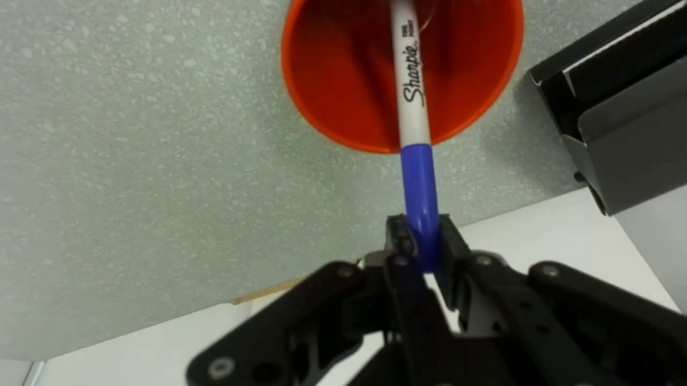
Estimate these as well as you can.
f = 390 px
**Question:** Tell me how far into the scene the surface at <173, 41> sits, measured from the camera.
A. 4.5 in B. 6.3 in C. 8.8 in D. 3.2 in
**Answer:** C.

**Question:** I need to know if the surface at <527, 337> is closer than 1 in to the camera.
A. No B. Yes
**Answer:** A.

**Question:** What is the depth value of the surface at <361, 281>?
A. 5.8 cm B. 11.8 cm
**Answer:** B.

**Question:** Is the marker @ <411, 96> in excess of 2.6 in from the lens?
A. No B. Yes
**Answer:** B.

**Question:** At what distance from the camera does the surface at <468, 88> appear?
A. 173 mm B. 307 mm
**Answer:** A.

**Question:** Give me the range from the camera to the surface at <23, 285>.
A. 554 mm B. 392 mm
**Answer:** B.

